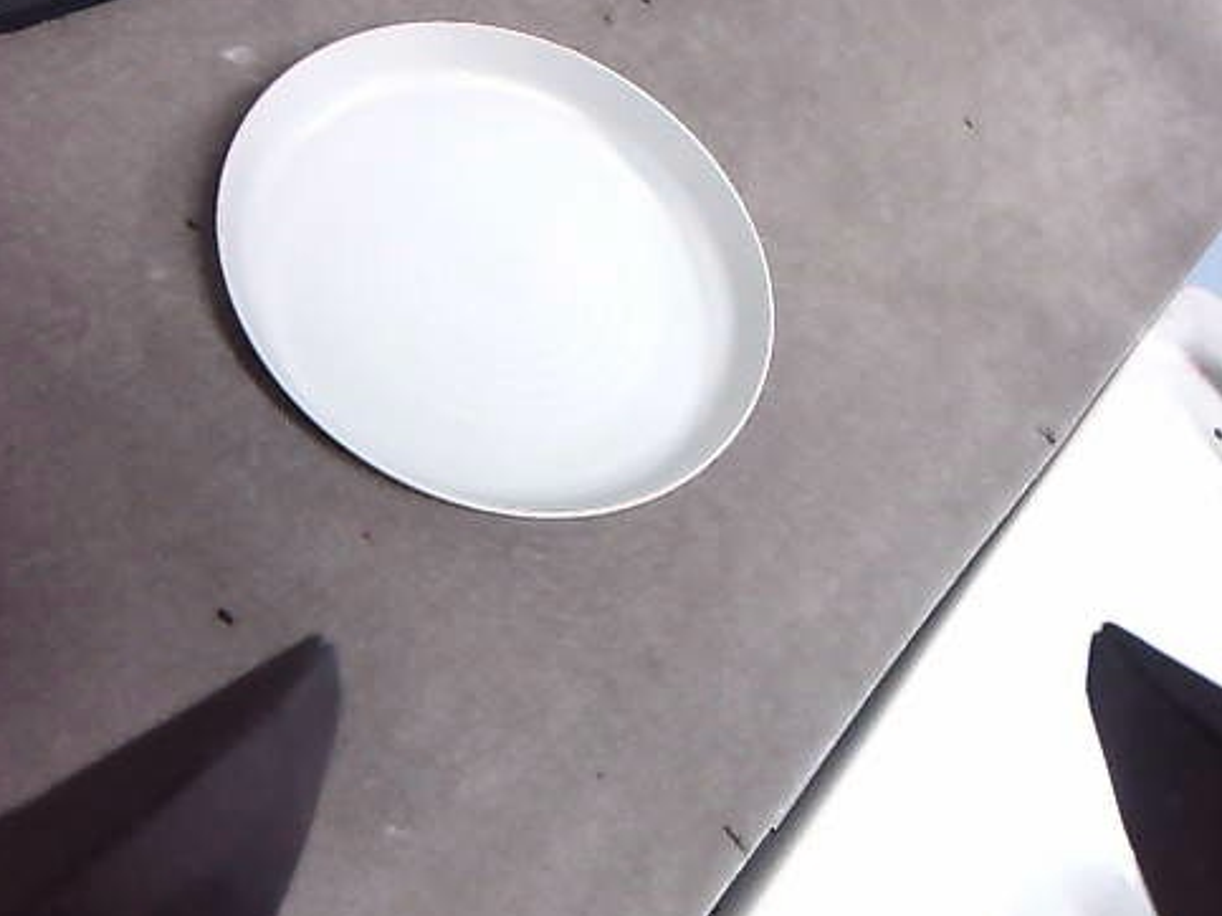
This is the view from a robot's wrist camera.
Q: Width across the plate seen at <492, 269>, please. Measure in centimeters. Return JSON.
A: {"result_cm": 18.7}
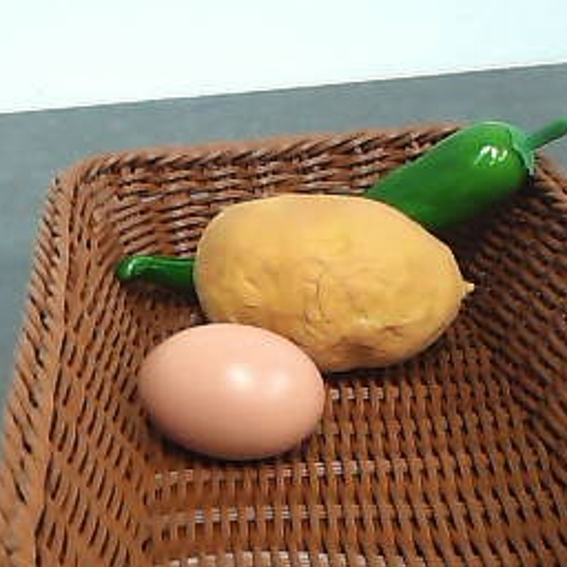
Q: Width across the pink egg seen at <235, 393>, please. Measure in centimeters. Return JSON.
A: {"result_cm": 5.9}
